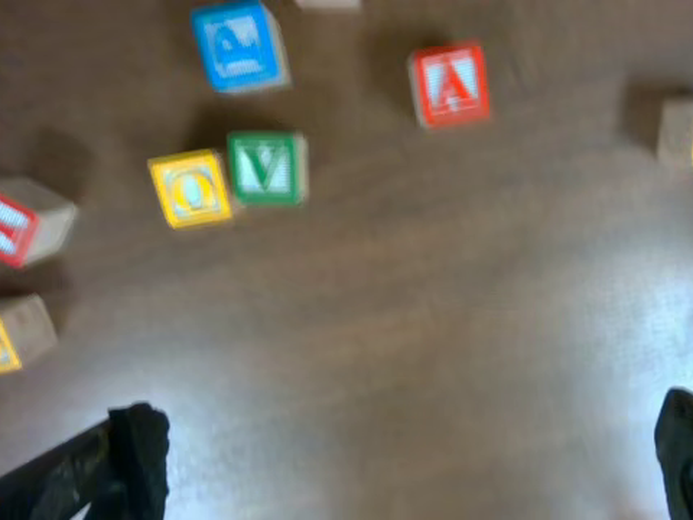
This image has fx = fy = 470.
Looking through the camera, the yellow cube at x=186, y=174 is about twenty-one centimetres away.
For the yellow cube at x=186, y=174, the width is three centimetres.
